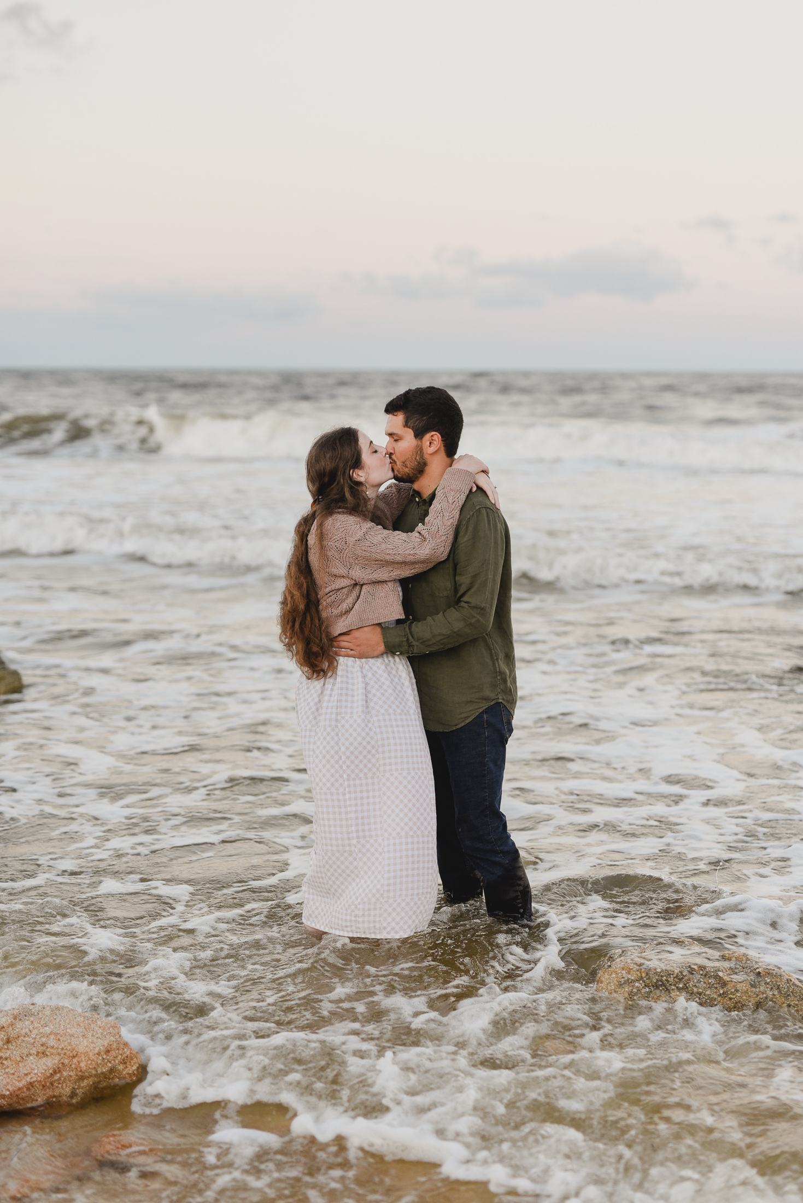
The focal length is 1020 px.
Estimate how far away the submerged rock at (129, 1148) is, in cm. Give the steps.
Endpoints: (90, 1148), (160, 1148)
Actual size ≈ 18.4 cm
Size in the image = 160 - 90 = 70 px
Depth = focal length * actual size / size in the image = 1020 * 18.4 / 70 = 268.1 cm
